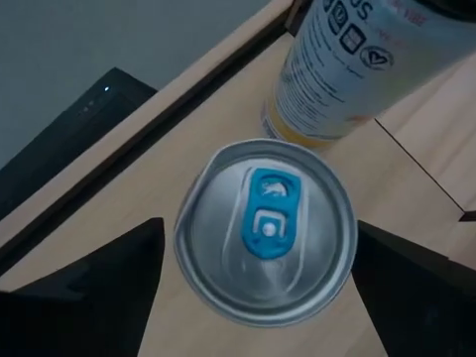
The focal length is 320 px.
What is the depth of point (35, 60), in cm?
109.3
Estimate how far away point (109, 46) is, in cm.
113.0
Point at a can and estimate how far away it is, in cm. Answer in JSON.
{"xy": [266, 228], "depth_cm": 8.5}
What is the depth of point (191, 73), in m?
0.264
